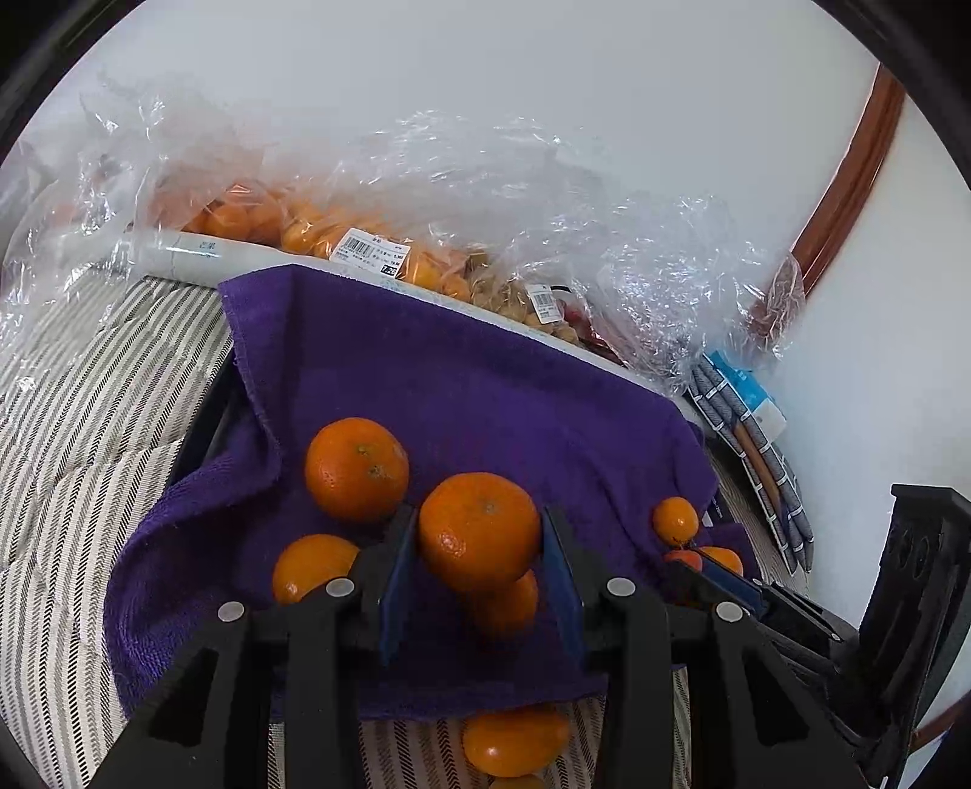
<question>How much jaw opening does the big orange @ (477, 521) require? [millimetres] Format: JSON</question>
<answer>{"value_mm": 37}</answer>
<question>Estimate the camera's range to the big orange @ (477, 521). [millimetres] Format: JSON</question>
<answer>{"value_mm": 104}</answer>
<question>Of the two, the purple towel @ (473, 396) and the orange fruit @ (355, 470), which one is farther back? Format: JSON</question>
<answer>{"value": "purple towel"}</answer>
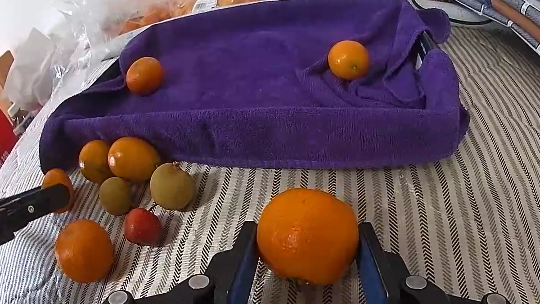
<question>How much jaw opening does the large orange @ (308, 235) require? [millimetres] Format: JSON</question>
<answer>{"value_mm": 39}</answer>
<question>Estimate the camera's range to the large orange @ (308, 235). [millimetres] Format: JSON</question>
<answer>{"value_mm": 95}</answer>
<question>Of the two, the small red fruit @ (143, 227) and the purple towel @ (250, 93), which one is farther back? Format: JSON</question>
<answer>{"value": "purple towel"}</answer>
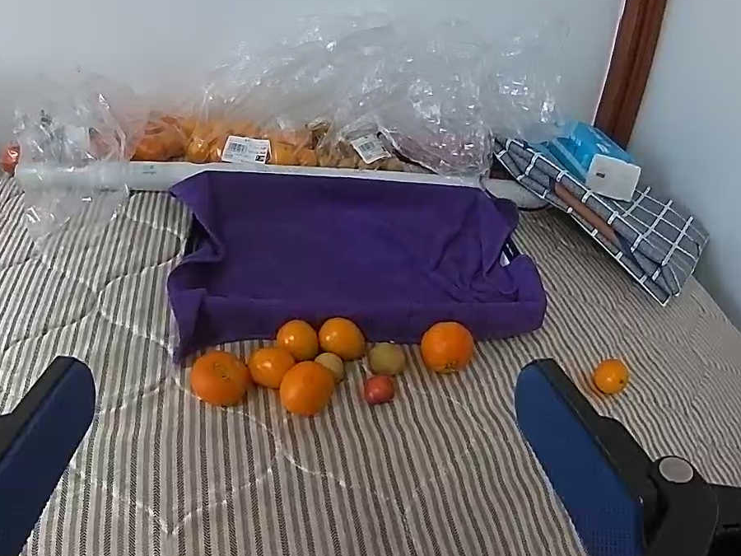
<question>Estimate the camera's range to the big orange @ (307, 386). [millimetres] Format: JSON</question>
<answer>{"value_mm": 339}</answer>
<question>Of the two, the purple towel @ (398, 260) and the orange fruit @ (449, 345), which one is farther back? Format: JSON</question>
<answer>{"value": "purple towel"}</answer>
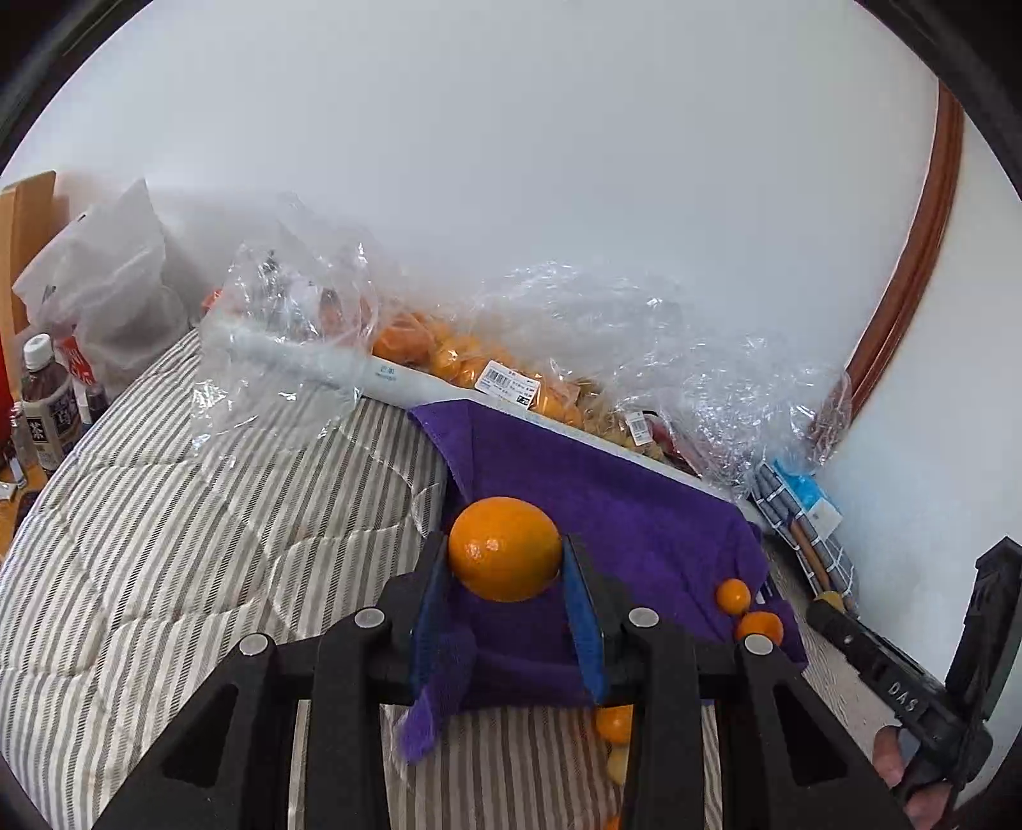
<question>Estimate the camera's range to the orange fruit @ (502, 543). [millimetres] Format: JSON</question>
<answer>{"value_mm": 109}</answer>
